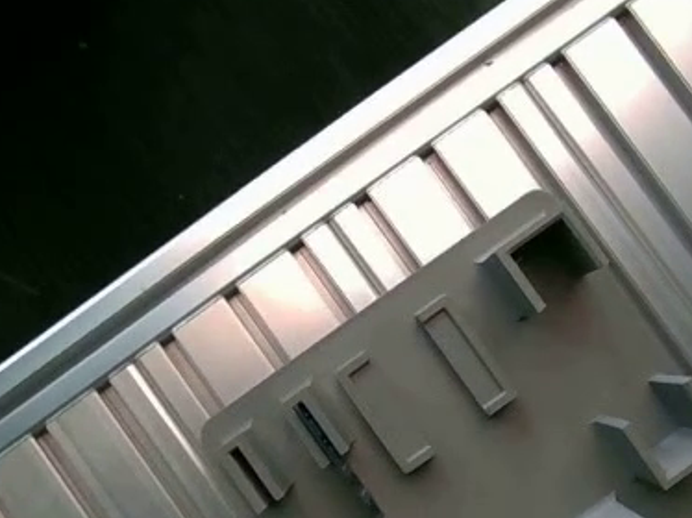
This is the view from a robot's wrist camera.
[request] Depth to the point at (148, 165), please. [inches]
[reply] 47.9 in
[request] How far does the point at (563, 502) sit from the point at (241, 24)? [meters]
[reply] 1.076 m
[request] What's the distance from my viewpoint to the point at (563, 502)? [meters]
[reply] 0.341 m
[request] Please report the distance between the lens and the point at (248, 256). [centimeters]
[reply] 36.8 cm
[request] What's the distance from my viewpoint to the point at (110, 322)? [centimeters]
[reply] 36.7 cm
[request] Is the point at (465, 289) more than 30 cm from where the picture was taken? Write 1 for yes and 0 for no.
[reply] 1
